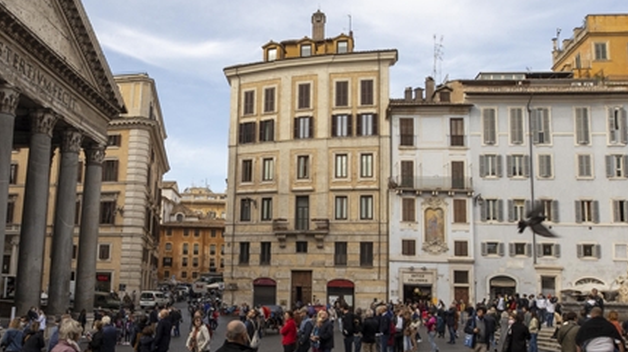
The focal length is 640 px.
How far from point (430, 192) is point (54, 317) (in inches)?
913

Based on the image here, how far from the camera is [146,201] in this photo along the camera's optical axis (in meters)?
43.6

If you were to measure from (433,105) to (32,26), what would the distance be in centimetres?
2445

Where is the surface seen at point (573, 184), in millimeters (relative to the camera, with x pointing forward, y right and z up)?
(38384, 14673, -528)

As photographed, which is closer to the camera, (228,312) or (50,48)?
(50,48)

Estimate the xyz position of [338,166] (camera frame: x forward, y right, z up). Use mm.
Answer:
(39829, 1415, 538)

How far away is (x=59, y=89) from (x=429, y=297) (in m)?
23.4

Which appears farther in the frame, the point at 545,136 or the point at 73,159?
the point at 545,136

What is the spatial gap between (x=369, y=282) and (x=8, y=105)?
23.9m

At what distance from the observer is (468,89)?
130ft

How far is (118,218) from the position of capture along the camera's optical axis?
41.6 meters

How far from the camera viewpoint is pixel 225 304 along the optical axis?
38.4 metres

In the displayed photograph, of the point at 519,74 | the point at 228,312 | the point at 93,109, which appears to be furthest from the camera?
the point at 519,74

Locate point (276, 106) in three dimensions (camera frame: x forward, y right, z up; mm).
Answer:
(41836, -2551, 4439)

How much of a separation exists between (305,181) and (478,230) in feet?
34.5

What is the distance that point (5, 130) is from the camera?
1924 centimetres

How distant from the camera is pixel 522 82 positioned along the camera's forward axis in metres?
40.8

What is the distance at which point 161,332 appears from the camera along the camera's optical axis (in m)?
12.2

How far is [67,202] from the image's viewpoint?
79.9ft

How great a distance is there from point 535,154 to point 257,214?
16794mm

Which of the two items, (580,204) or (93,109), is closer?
(93,109)

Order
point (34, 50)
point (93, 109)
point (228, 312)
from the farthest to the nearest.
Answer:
point (228, 312) > point (93, 109) > point (34, 50)

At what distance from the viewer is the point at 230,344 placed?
5263mm
